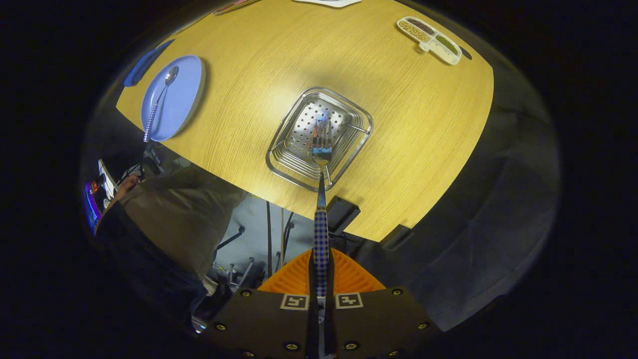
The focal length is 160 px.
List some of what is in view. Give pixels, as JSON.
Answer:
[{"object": "round blue plate", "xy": [187, 94]}, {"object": "square wire cutlery holder", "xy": [300, 128]}]

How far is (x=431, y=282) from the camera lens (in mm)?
417

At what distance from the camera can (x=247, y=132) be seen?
8.95 inches

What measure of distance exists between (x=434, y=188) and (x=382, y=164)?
5.97 inches

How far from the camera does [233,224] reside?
117.4cm

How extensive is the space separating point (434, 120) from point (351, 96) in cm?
16.2

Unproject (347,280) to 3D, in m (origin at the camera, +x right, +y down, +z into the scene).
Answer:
(0.015, 0.068, 0.086)

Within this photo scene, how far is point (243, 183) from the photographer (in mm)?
268

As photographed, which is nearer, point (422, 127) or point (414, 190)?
point (422, 127)

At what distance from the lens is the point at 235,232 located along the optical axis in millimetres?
1209

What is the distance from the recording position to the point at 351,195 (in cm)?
29.0

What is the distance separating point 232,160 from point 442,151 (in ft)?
1.280

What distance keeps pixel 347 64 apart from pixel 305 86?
3.15 inches

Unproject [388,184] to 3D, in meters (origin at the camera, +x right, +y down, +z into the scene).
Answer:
(0.120, -0.003, 0.283)

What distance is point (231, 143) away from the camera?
23.2cm

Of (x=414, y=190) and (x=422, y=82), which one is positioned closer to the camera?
(x=422, y=82)

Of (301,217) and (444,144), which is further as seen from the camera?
(301,217)

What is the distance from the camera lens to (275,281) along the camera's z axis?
82mm
